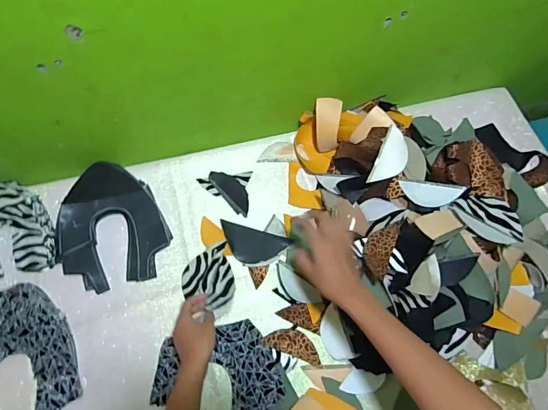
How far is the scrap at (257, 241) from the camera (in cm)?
68.7
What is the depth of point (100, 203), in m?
0.66
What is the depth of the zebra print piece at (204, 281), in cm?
65.7
